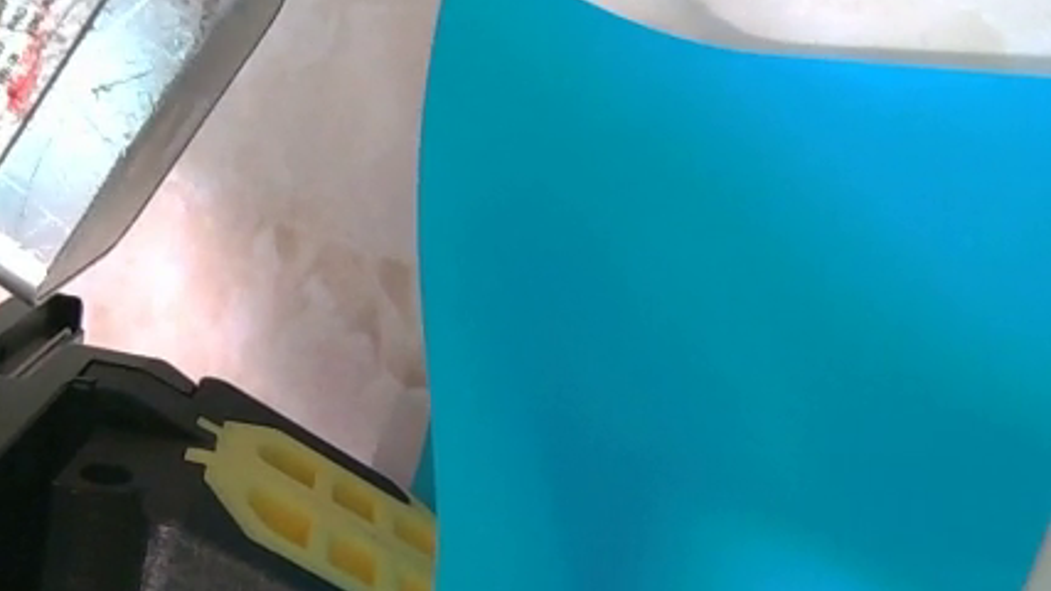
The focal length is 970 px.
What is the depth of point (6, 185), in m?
0.09
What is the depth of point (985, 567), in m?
0.11
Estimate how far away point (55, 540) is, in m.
0.11
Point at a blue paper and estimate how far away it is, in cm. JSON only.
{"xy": [779, 321], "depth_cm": 12.5}
